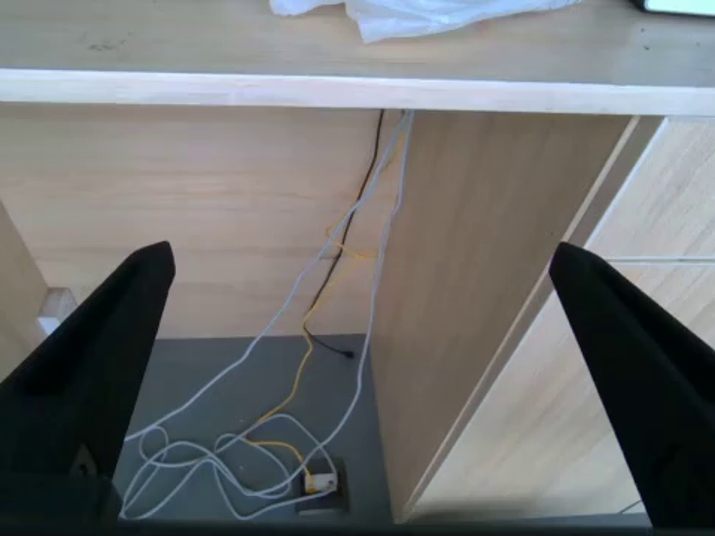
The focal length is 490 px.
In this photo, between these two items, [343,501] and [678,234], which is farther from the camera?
[343,501]

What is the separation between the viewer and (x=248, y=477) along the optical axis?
1.024 metres

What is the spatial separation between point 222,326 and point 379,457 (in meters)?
0.479

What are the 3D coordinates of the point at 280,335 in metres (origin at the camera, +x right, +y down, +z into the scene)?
(-0.192, 0.172, 1.241)

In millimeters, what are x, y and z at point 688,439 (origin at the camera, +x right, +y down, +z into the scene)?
(55, 28, 84)

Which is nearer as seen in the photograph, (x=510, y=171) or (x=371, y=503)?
(x=510, y=171)

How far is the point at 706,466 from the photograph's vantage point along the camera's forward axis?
80 mm

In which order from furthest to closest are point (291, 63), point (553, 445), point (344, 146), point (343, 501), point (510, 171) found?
point (343, 501) > point (344, 146) > point (553, 445) > point (510, 171) > point (291, 63)

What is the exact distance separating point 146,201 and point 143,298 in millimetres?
888

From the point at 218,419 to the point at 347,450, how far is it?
0.977 feet

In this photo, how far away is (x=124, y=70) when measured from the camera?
237mm

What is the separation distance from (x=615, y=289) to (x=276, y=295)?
3.446 ft

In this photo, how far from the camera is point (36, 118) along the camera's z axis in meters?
0.779

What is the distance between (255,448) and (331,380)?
0.232m

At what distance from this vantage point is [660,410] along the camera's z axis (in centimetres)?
9.1

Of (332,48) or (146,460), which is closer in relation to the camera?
(332,48)

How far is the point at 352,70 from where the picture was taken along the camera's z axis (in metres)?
0.258

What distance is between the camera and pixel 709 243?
15.26 inches

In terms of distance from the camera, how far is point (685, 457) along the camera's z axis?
0.085 metres

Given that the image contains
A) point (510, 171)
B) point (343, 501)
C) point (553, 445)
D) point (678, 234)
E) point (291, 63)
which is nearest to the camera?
point (291, 63)

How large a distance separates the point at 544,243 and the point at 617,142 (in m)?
0.111

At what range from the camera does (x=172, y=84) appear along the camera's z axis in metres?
0.239

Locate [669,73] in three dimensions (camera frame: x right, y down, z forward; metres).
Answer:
(0.179, -0.111, 0.295)
